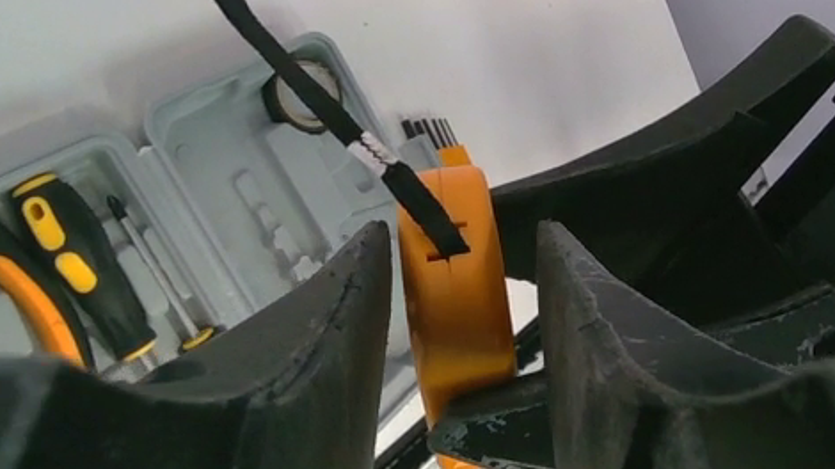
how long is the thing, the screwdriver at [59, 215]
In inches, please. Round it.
3 in
